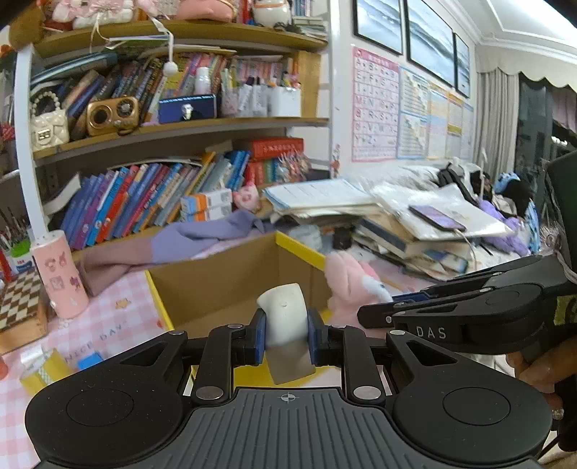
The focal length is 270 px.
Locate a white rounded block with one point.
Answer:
[284,312]

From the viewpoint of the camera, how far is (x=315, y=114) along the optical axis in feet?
2.905

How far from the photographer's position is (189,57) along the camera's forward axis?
1.924 ft

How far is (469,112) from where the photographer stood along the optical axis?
94.28 inches

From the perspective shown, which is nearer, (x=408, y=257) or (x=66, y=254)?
(x=66, y=254)

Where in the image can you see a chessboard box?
[18,307]

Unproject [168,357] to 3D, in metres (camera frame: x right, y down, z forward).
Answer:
(-0.038, 0.034, 0.075)

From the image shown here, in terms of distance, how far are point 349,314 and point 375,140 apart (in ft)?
5.148

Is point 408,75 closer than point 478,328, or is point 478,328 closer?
point 478,328

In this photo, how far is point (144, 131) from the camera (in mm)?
553

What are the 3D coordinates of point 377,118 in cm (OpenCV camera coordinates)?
(54.4, -81.1, 146.3)

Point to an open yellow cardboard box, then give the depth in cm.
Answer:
(303, 250), 43.2 cm

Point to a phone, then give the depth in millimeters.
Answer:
[435,216], 563 millimeters

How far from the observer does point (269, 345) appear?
0.121 m

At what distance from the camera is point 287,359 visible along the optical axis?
0.124m

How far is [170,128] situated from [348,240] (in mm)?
548

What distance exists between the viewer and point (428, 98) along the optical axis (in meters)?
1.750

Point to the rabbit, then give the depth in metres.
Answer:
(351, 283), 0.221 metres

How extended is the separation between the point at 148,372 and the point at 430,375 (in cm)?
7.9

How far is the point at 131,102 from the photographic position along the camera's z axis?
50.9 cm

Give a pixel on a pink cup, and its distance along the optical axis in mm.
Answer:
(60, 274), 371 mm

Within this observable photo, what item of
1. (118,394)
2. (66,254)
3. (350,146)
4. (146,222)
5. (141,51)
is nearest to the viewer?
(118,394)

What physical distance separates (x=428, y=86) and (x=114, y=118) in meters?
2.227
